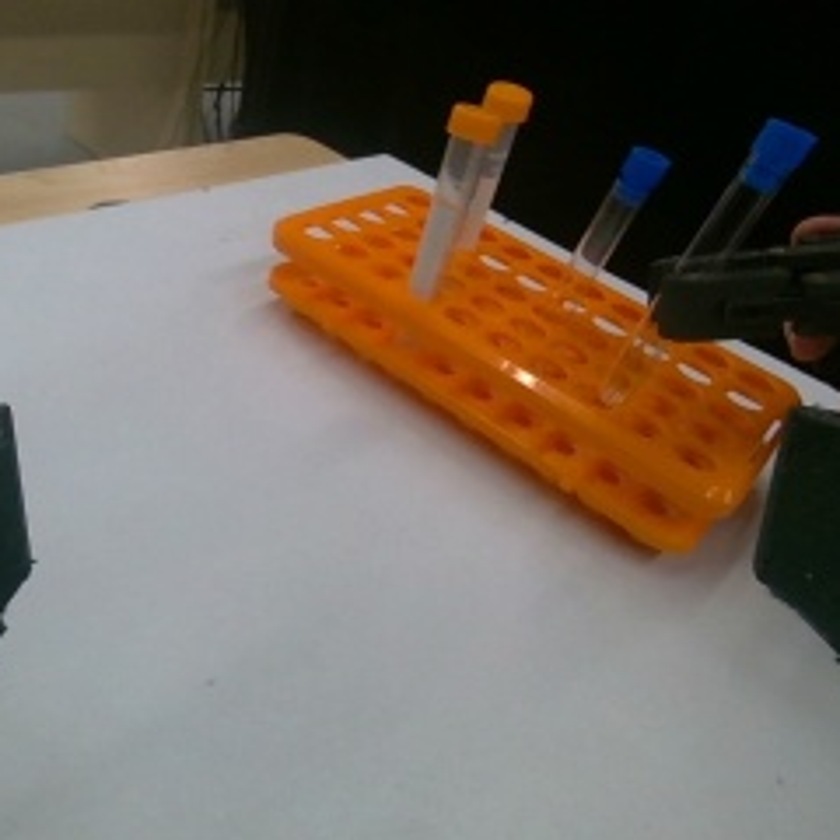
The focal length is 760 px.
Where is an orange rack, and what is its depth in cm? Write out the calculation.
Location: (505, 348)
Edge pixels: (279, 227), (750, 481)
Size in pixels = √((750 - 279)² + (481 - 227)²) = 535 px
Real size ≈ 23.8 cm
Distance = focal length × real size / size in pixels = 760 × 23.8 / 535 = 33.8 cm
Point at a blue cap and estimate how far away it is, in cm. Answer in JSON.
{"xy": [782, 145], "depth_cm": 24.9}
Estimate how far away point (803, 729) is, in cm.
26.6
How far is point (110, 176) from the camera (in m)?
0.545
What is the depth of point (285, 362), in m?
0.374
